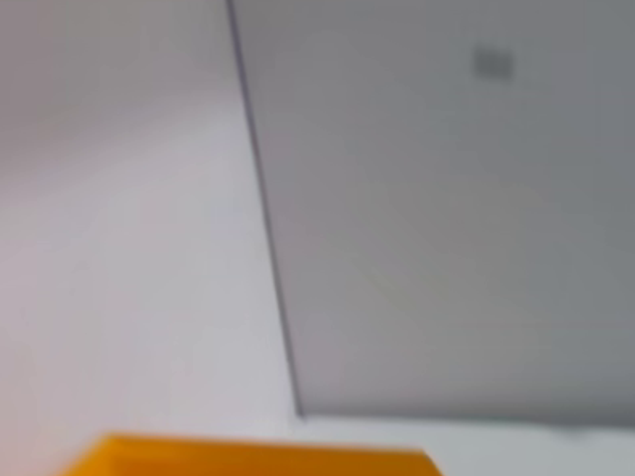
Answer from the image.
<question>Can you see whether the spot at pixel 291,317 or the spot at pixel 76,391 is farther from the camera?</question>
<answer>The spot at pixel 291,317.</answer>
<question>Is the distance from the camera to the spot at pixel 454,340 smaller than the distance from the camera to the spot at pixel 274,452?</question>
<answer>No.</answer>
<question>Which is nearer to the camera, would you say: the spot at pixel 50,309 or the spot at pixel 434,320?</question>
<answer>The spot at pixel 50,309.</answer>
